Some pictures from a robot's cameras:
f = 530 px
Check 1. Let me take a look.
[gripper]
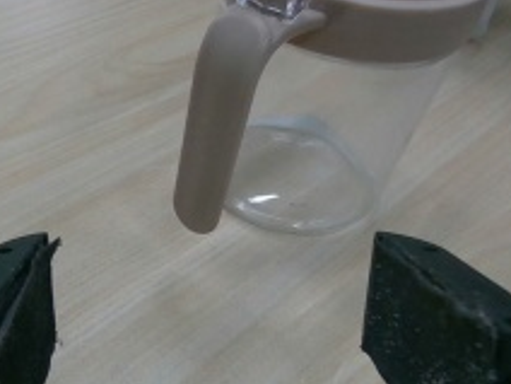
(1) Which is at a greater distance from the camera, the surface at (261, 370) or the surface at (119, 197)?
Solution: The surface at (119, 197) is the more distant one.
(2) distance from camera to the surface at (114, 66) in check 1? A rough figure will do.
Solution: Its depth is about 268 mm.
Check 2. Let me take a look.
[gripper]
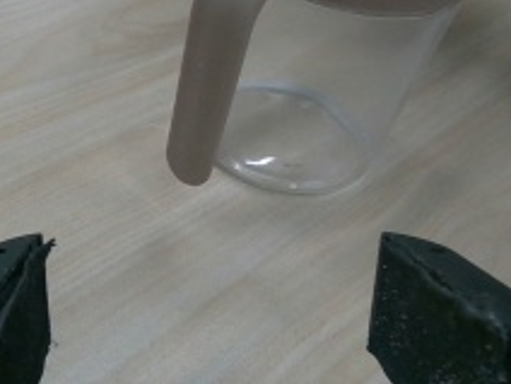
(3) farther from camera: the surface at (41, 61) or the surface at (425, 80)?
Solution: The farther one is the surface at (425, 80).
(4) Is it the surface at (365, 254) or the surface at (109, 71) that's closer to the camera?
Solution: The surface at (365, 254).
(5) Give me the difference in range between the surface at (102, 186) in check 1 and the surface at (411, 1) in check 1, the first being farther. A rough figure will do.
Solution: Around 59 mm deeper.
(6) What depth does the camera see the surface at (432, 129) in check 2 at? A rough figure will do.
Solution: I'd estimate 261 mm.
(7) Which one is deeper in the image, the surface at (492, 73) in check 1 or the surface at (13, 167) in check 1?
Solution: The surface at (492, 73) in check 1 sits farther back.
